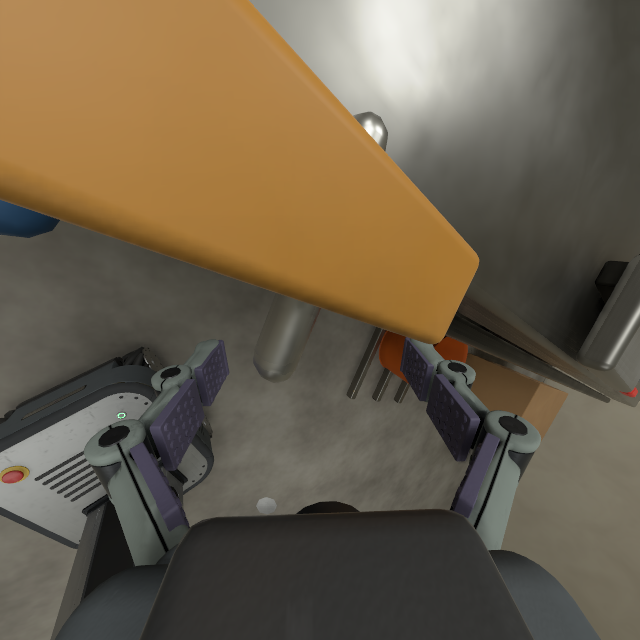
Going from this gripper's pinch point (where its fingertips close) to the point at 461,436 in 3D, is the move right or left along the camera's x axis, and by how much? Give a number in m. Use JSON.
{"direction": "right", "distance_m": 0.054}

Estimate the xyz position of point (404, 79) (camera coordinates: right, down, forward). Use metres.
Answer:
(0.033, -0.095, 0.096)

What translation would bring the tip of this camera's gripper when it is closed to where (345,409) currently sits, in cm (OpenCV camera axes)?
(15.4, 51.0, 131.1)

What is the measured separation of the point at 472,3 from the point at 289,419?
134.3cm

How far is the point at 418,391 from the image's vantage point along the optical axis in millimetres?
123

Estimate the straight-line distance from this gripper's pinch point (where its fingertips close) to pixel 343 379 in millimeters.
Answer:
1268

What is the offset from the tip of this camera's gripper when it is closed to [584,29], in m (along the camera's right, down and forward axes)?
(0.153, -0.186, 0.000)

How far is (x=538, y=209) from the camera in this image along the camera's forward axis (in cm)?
17.6

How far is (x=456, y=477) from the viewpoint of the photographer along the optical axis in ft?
9.049

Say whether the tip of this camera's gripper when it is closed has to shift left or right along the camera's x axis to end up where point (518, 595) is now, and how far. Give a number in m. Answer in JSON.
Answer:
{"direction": "right", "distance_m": 0.031}

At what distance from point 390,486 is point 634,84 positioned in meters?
2.458

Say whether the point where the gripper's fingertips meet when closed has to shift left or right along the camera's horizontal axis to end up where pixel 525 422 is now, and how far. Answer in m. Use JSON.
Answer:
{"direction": "right", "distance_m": 0.071}

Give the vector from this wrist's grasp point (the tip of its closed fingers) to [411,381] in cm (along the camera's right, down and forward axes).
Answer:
(5.1, 1.2, -0.8)

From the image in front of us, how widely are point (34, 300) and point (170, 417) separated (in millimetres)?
938

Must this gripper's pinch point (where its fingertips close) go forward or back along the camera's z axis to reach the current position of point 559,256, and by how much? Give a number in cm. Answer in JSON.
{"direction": "forward", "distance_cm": 8.0}

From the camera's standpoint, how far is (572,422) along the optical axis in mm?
2924

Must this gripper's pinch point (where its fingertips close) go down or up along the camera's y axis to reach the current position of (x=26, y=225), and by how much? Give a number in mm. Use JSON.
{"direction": "up", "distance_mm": 41}

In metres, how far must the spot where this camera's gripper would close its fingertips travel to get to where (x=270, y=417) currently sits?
1.175

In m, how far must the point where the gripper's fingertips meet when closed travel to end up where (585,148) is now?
0.252

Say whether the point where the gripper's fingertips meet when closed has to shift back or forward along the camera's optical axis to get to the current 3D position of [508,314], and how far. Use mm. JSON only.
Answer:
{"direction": "forward", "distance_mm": 71}
